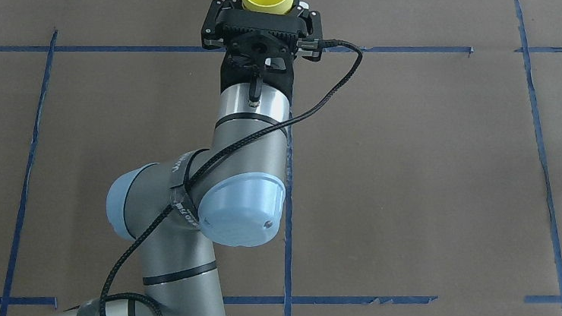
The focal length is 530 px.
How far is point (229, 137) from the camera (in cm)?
50.6
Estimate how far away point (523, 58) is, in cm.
89.7
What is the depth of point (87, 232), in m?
0.791
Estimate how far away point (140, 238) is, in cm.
52.9
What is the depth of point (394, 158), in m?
0.831
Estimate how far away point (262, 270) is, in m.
0.768
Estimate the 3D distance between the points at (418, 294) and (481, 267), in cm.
10.3
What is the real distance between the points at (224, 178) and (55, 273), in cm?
43.8
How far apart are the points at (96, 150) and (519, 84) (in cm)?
69.0
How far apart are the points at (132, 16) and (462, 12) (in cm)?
57.4
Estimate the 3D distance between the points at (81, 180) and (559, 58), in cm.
80.1
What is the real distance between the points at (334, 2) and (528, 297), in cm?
55.8
